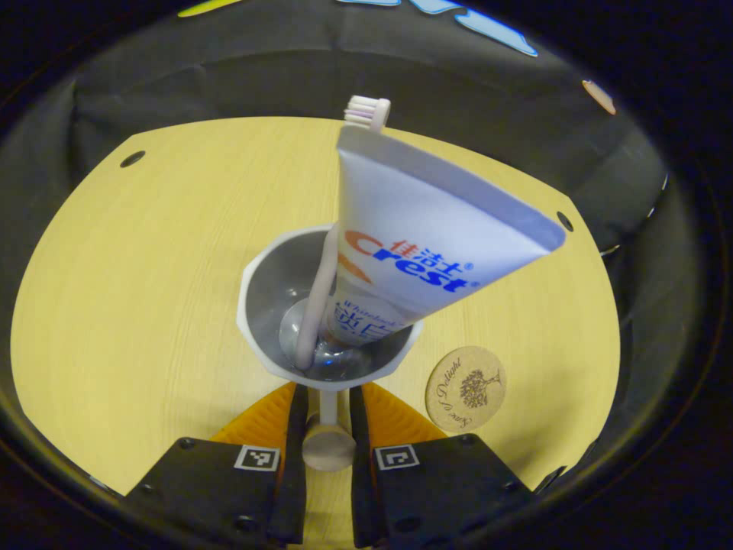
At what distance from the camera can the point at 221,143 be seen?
0.303 m

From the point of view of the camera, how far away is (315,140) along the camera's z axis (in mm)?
341

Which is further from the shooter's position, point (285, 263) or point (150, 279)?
point (150, 279)

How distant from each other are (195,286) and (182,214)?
0.388 ft

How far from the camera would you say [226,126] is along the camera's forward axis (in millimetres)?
338

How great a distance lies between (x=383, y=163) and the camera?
0.133ft

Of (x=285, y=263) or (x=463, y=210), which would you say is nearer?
(x=463, y=210)

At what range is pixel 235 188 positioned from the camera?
0.256 metres

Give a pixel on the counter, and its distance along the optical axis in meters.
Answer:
(145, 290), 0.172 meters

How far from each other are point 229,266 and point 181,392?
0.473ft

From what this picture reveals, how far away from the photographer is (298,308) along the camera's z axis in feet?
0.503

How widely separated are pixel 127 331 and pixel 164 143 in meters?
0.431

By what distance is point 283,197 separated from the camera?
262 millimetres

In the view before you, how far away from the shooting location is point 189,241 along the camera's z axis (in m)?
0.209

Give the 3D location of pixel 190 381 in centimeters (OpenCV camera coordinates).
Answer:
(-14.5, 10.4, 14.8)

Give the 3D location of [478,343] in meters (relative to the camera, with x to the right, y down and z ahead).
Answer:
(0.119, 0.078, 0.227)

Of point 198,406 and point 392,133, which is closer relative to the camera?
point 198,406

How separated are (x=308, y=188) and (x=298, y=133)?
17.8 centimetres
